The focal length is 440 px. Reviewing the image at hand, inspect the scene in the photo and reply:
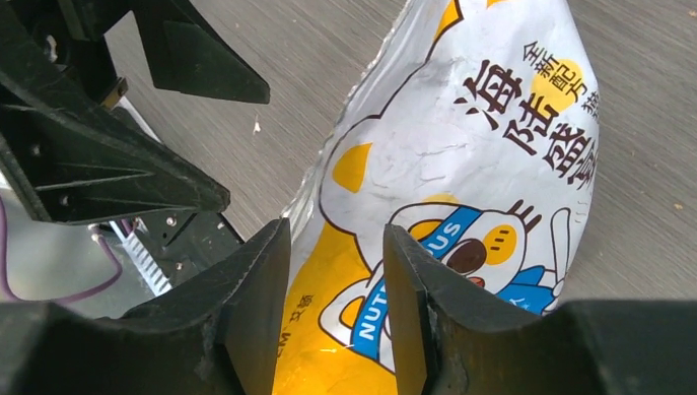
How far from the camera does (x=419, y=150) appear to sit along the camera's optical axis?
181mm

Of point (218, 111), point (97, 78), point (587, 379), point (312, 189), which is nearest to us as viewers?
point (587, 379)

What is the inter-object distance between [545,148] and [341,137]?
0.334ft

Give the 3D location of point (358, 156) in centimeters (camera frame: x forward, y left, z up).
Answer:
(17.3, -0.4, 1.6)

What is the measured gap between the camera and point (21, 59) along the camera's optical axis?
0.501 feet

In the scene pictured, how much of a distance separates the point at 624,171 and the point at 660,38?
0.113 m

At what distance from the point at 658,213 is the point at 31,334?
1.351ft

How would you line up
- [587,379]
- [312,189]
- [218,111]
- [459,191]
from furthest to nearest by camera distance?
[218,111]
[459,191]
[312,189]
[587,379]

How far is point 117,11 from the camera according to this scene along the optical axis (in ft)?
0.753

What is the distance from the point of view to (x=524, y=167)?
0.668 ft

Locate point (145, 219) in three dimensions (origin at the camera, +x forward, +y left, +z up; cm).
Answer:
(52.9, 24.7, -2.7)

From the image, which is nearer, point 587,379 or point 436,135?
point 587,379

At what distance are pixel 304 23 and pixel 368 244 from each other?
356 millimetres

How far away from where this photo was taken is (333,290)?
210mm

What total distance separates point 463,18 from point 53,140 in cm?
17.5

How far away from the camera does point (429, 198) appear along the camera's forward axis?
0.196m

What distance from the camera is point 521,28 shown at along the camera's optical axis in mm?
171

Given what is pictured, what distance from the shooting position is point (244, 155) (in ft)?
1.625

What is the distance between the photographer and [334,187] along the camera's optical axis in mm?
176

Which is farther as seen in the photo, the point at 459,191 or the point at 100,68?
the point at 100,68

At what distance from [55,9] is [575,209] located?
28.5 cm

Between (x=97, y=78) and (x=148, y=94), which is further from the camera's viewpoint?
(x=148, y=94)

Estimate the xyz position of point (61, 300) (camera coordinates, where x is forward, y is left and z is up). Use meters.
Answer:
(0.577, 0.382, -0.136)
